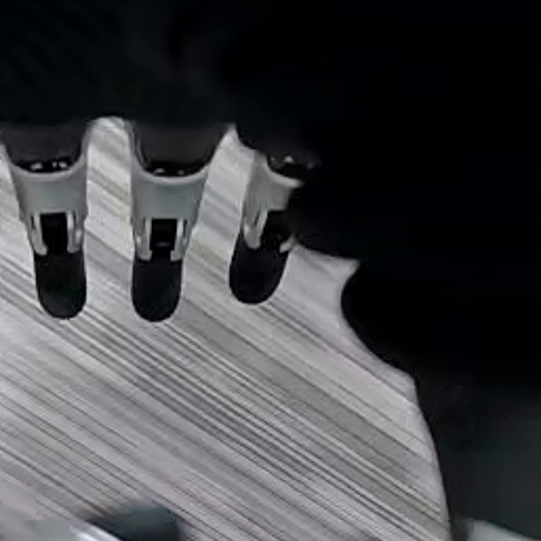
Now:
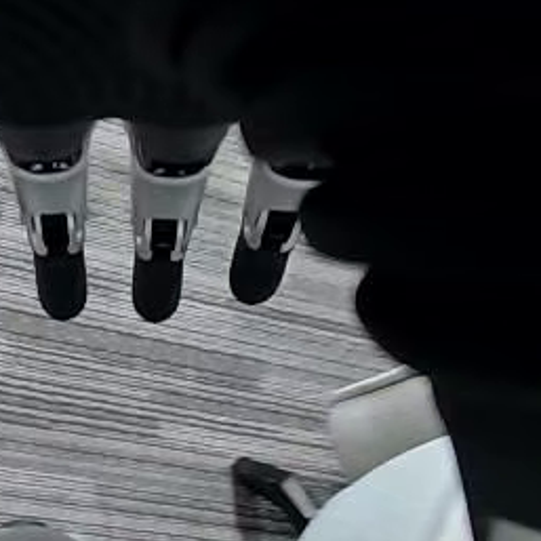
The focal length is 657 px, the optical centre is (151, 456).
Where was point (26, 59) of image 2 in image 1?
on the gripper
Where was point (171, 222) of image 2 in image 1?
on the gripper
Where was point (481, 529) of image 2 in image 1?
on the gripper
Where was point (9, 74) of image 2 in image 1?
on the gripper
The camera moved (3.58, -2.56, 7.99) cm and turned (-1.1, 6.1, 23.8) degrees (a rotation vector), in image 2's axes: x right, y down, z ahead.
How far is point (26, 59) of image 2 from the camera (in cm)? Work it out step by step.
Same point in image 1: it moves with the camera, so can't triangulate
Estimated depth ≈ 7.3 cm
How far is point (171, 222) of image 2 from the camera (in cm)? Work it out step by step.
Same point in image 1: it moves with the camera, so can't triangulate
Estimated depth ≈ 16.5 cm
